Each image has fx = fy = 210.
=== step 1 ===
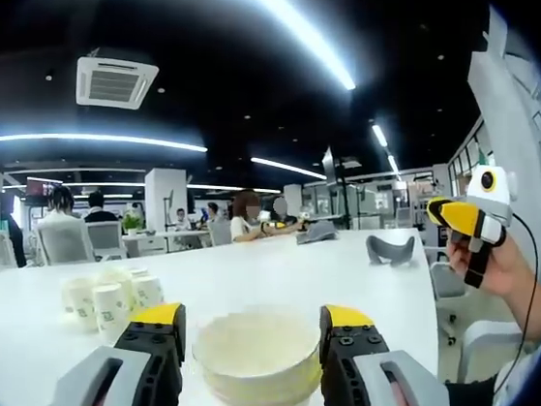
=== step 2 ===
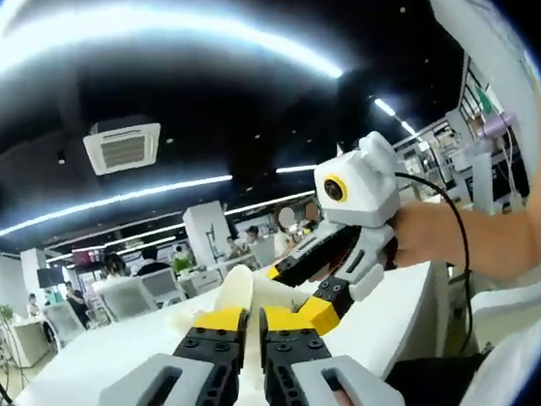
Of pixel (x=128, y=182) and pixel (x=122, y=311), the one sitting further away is pixel (x=128, y=182).
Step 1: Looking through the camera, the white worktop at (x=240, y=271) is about 64.5 cm away.
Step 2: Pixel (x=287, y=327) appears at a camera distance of 8.1 cm.
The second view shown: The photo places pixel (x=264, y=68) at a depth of 202.0 cm.
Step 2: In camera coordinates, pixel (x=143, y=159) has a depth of 235.8 cm.
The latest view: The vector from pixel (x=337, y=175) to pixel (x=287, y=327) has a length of 13.8 cm.
